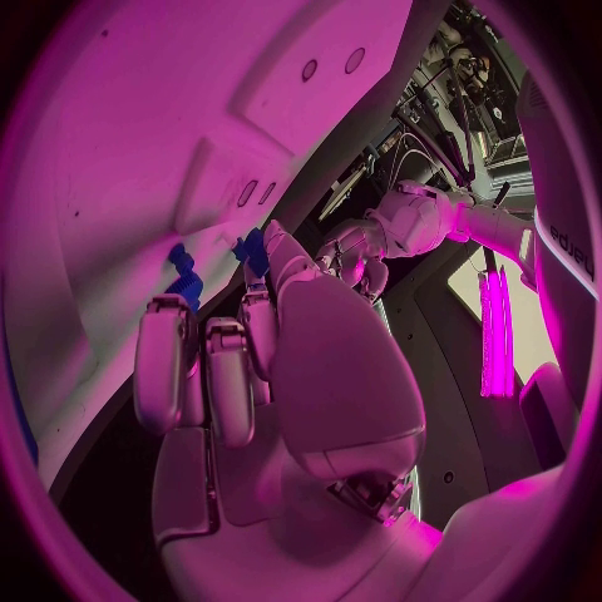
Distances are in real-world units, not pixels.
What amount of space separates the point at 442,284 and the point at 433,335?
2.340 ft

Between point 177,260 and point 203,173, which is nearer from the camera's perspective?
point 203,173

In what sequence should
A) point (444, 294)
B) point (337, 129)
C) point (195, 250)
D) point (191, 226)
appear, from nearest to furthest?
point (191, 226) → point (195, 250) → point (337, 129) → point (444, 294)

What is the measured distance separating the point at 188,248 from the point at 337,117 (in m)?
0.19

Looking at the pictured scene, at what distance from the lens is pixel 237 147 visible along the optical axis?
0.08 metres

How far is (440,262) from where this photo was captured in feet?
6.73

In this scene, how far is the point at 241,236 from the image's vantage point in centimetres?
20.7

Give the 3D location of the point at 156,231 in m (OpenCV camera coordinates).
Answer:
(-0.080, -0.032, 0.075)

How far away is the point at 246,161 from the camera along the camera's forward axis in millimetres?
96

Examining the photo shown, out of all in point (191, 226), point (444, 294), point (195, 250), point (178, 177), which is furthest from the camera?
point (444, 294)

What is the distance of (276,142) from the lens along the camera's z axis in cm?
10.8

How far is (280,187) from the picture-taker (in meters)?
0.18

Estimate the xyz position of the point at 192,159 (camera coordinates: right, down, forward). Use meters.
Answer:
(-0.052, -0.057, 0.065)

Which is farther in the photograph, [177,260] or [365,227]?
[365,227]

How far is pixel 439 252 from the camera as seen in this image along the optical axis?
2166 mm

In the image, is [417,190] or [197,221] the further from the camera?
[417,190]

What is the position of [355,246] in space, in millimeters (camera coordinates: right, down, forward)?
(85, -62, 228)

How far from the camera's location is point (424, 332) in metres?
1.74

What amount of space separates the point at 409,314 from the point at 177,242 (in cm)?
266.9

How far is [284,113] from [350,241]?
166 millimetres

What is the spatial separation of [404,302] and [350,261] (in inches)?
104.80

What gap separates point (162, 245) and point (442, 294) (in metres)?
2.65

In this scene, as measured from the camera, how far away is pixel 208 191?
0.09 meters
